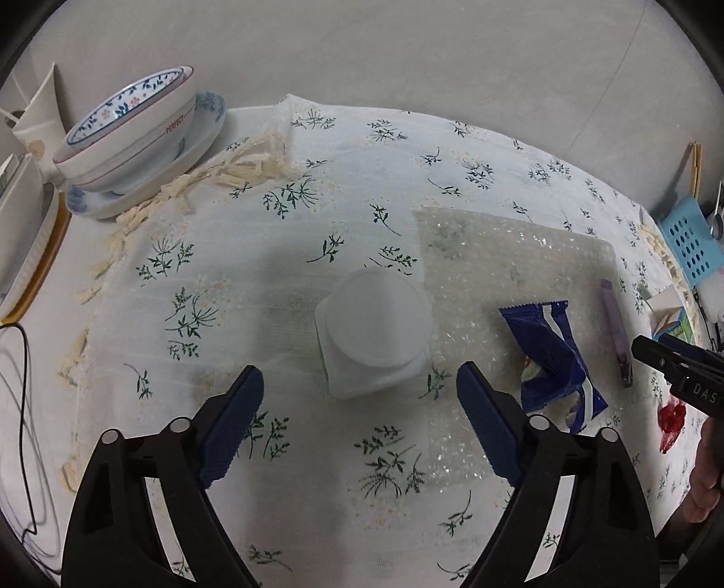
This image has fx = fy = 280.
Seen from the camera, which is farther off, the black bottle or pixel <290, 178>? no black bottle in this image
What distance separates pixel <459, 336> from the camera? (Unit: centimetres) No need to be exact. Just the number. 16
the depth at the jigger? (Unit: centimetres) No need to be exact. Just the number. no jigger visible
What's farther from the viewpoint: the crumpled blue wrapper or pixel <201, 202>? pixel <201, 202>
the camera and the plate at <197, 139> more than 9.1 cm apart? yes
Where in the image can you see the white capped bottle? <373, 330>
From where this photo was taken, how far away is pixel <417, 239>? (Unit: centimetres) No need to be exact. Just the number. 19
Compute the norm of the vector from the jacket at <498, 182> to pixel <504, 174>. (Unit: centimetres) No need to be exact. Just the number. no jacket in this image
